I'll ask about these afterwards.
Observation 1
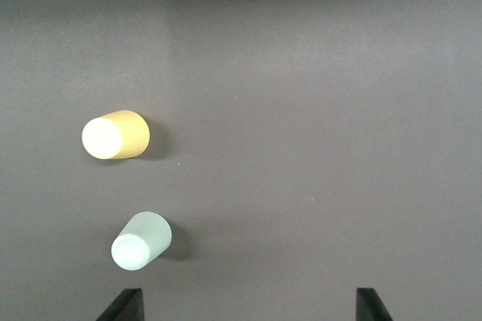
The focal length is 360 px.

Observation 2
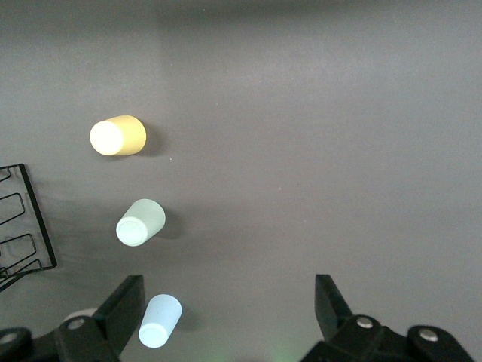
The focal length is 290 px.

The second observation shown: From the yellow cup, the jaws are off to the right as seen in the photo.
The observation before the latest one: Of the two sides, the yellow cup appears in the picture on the left.
